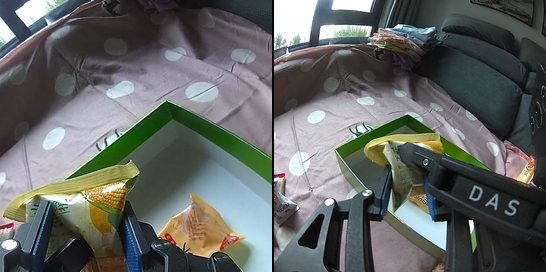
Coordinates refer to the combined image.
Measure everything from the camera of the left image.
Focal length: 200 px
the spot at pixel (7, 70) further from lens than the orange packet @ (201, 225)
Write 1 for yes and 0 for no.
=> 1
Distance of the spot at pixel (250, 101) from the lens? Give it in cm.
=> 32.4
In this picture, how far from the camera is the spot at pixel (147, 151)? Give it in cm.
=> 29.7
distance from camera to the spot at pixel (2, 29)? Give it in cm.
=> 97.1
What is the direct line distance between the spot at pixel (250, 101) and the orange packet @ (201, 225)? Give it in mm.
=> 247
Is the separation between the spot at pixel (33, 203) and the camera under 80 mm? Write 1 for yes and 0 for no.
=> 0
